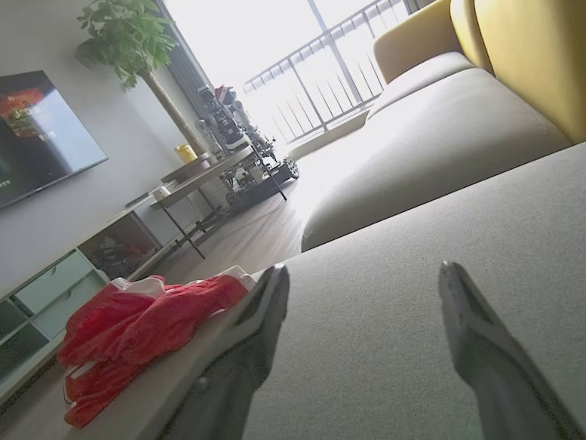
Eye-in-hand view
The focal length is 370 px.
[request] Looking at this photo, what's the depth of the surface at (105, 247)?
a: 2.727 meters
b: 1.733 meters
[reply] a
[request] Straight-line distance, the surface at (319, 404) to the surface at (583, 156)?
a: 0.203 meters
b: 0.362 meters
c: 0.114 meters
[reply] b
[request] How far does the surface at (583, 156) lie from the point of view of this shot?
a: 0.352 meters
b: 1.458 meters
c: 0.716 meters
[reply] a
[request] Estimate the distance between the camera and the surface at (523, 400).
a: 0.013 meters
b: 0.007 meters
c: 0.028 meters
d: 0.058 meters
[reply] d
